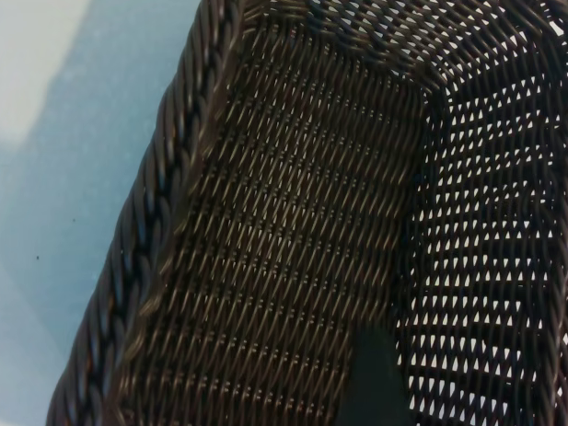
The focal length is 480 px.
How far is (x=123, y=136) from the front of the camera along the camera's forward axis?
260mm

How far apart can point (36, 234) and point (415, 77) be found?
25.8 cm

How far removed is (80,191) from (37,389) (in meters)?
0.096

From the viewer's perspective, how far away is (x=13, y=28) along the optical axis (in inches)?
9.65

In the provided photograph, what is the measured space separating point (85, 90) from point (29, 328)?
0.408ft

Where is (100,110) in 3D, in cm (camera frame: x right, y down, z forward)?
(-9.9, -5.5, 25.8)

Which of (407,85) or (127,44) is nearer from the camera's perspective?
(127,44)

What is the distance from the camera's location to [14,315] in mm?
227

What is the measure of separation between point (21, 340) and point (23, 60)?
0.140 metres

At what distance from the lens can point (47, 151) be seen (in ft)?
0.800

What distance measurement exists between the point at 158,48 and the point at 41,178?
0.323 ft

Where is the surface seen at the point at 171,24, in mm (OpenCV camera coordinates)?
(-67, -112, 281)

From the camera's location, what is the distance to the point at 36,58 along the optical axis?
0.813 feet

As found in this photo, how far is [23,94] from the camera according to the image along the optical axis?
0.244m

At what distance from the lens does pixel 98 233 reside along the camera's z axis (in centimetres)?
24.8

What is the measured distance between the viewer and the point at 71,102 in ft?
0.829

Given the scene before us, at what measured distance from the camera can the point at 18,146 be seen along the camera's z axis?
0.785 feet

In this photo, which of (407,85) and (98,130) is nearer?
(98,130)

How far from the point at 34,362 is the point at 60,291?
0.034m

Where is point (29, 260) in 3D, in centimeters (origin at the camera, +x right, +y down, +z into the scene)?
(-12.2, 2.3, 23.3)
